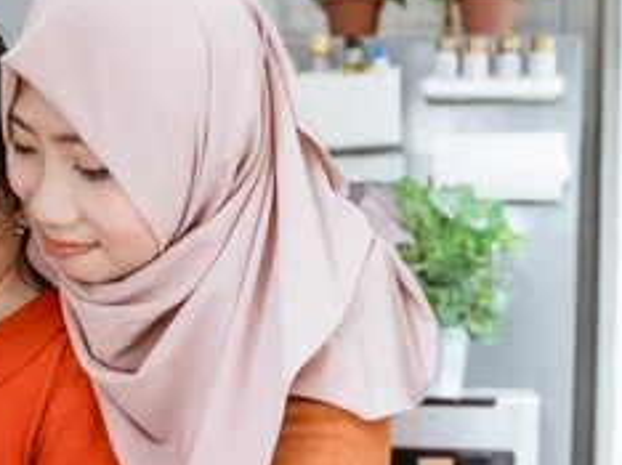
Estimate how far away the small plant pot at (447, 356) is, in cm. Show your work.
Opposite edges: (456, 325), (445, 396)
Real size: about 16.1 cm
Size in pixels = sqrt((456 - 445)^2 + (396 - 325)^2) = 72 px
Focal length: about 1340 px
Distance from the camera = focal length * real size / size in pixels = 1340 * 16.1 / 72 = 299.6 cm
